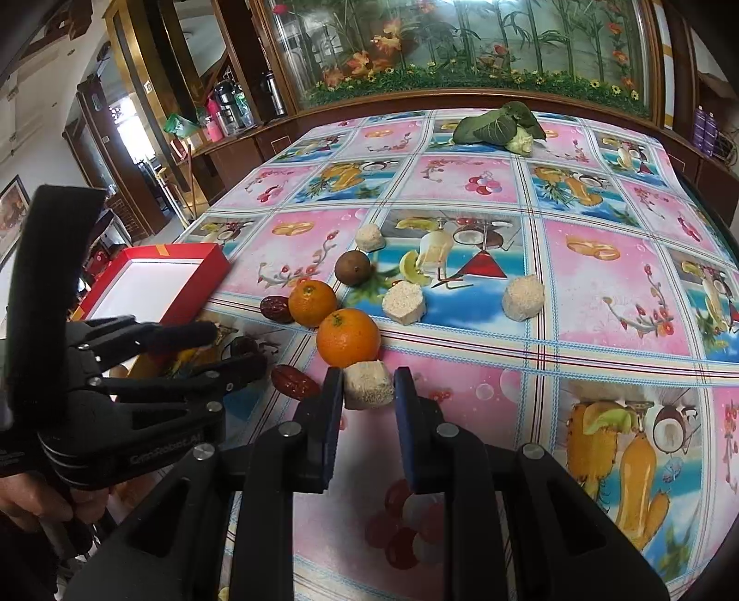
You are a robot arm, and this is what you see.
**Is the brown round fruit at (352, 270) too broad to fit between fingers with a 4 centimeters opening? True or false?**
false

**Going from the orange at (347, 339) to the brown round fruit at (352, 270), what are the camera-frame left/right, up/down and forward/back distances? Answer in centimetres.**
right: 0.0, up: 4.1 and forward: 5.1

